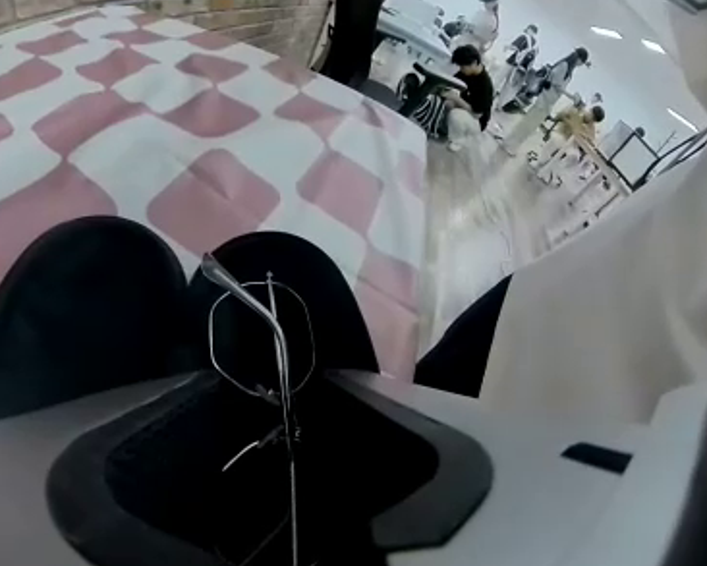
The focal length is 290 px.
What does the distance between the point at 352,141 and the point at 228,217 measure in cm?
17.1

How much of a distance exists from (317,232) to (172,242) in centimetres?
9.3

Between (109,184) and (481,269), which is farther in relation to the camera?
(481,269)

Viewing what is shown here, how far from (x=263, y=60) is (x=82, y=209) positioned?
326 millimetres

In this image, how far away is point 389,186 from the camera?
0.262 m

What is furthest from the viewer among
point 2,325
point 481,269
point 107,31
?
point 481,269

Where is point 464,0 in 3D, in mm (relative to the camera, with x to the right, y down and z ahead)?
(1451, -2905, 2348)

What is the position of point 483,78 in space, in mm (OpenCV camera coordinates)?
(1108, -1501, 1947)

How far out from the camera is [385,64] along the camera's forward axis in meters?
2.739

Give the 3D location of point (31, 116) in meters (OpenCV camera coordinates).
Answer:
(-0.234, -0.118, 0.108)

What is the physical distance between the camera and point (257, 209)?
17.5cm

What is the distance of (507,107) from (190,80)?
4.184m

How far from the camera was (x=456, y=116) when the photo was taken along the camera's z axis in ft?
6.776

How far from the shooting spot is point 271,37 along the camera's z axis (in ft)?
3.003

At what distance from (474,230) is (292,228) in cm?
183.1

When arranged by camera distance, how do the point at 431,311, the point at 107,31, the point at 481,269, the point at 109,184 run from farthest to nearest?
the point at 481,269, the point at 431,311, the point at 107,31, the point at 109,184

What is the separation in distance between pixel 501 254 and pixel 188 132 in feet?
6.398

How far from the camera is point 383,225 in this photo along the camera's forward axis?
9.01 inches

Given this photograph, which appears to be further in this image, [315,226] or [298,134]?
[298,134]

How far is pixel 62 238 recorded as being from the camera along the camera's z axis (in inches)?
2.92

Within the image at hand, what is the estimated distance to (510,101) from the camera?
10.384 feet

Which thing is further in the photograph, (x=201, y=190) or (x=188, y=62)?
(x=188, y=62)

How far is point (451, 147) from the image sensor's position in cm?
230.9
